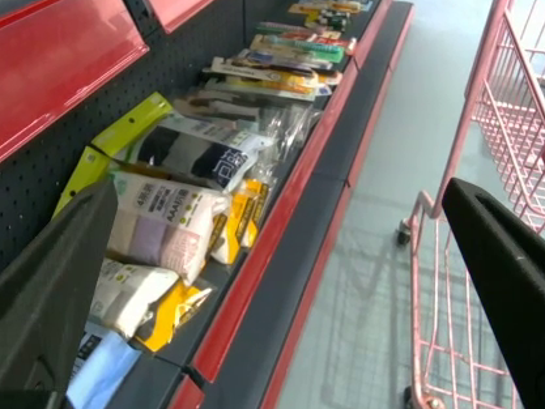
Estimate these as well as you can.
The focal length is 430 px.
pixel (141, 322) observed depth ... 50.3 centimeters
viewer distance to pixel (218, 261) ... 58.6 centimeters
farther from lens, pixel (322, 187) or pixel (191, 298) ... pixel (322, 187)
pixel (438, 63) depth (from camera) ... 218.6 centimeters
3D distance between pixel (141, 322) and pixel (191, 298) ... 6.8 centimeters
